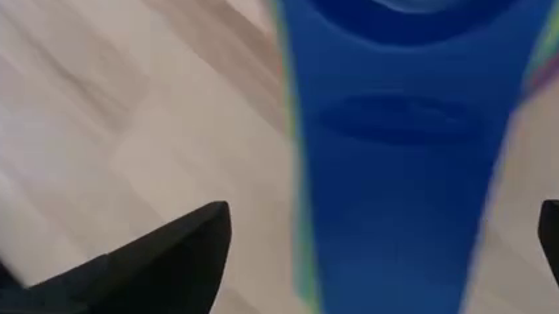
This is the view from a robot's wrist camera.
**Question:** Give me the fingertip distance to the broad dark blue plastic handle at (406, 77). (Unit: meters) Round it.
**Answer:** 0.05

